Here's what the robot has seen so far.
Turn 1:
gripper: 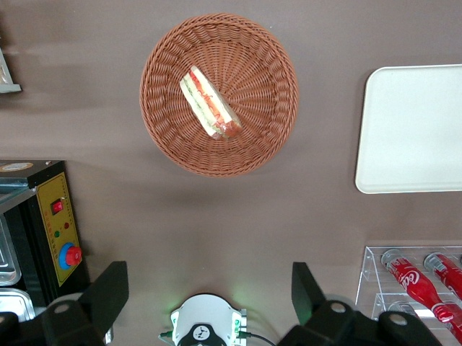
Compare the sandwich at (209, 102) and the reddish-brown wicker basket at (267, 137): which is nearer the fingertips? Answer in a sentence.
The sandwich is the closer one.
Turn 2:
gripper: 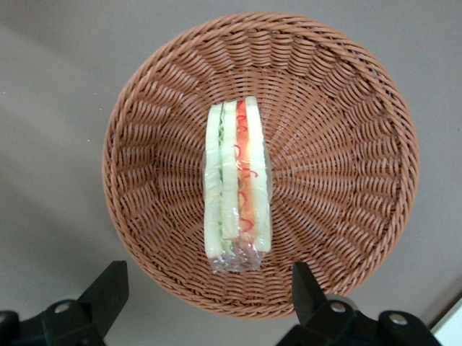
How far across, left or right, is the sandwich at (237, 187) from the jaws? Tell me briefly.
0.016 metres right.
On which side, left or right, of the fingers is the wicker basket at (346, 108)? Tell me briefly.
The wicker basket at (346, 108)? right.
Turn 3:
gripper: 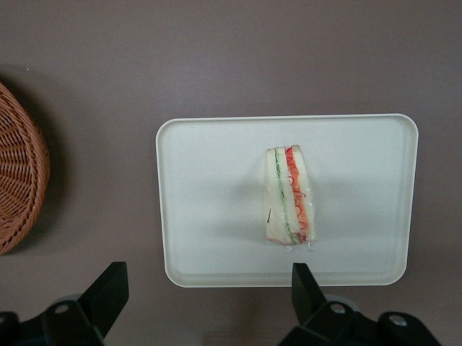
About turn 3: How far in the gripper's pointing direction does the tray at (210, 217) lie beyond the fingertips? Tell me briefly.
Roughly 0.269 metres.
